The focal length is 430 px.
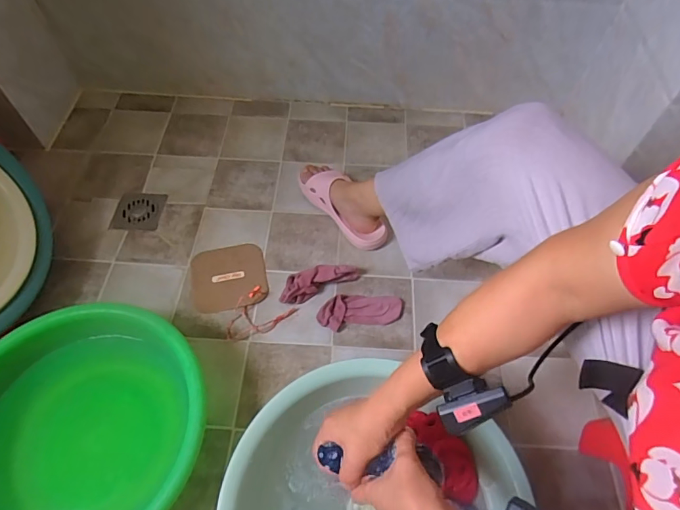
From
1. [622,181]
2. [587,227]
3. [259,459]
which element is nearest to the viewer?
[587,227]

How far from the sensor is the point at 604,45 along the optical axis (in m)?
0.931

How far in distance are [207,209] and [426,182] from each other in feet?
1.677

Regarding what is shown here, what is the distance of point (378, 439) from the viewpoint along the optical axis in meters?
0.447

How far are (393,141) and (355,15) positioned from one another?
28.2cm

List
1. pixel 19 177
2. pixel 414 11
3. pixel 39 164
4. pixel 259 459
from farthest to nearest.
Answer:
pixel 39 164 → pixel 414 11 → pixel 19 177 → pixel 259 459

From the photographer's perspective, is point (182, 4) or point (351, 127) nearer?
point (182, 4)

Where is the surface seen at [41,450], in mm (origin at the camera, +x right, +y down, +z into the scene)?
(-441, 289, 638)

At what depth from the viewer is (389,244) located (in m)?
0.893

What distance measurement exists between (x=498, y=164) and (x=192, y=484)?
0.632 metres

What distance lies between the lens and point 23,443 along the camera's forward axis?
2.074 feet

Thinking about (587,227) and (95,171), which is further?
(95,171)

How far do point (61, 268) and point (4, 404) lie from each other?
303mm

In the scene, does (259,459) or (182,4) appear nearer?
(259,459)

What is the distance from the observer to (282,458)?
25.16 inches

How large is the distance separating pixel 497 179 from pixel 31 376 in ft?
2.411

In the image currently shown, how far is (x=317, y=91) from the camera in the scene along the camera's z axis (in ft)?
3.660

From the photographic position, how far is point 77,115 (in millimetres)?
1082

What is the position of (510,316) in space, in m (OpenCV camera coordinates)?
(0.152, 0.055, 0.384)

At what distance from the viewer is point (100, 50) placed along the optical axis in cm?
102.5

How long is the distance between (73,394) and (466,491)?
2.023ft

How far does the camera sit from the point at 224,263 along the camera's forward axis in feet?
2.857

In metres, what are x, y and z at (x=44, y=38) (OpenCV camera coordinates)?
(-0.671, -0.491, 0.980)
